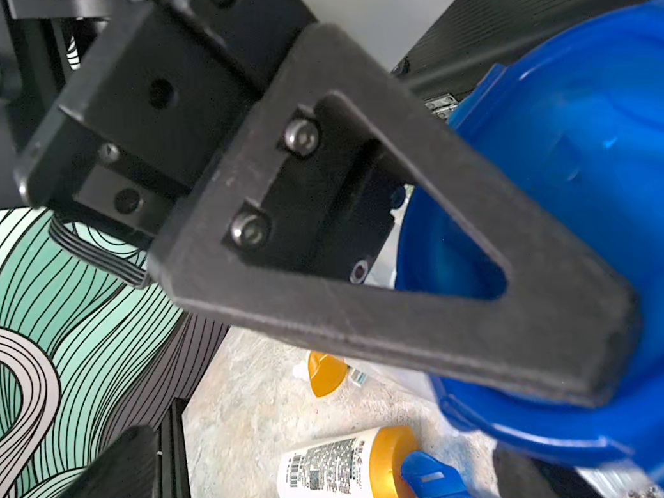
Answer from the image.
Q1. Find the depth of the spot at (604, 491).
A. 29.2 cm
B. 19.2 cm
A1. B

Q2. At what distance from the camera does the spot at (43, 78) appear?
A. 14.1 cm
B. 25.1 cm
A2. A

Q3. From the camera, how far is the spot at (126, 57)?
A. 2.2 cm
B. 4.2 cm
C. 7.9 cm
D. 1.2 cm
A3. C

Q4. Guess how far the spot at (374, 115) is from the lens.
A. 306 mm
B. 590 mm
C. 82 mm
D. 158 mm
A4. C

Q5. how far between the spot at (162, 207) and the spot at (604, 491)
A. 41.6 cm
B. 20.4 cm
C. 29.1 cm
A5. B

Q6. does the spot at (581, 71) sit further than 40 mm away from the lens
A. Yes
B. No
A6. A

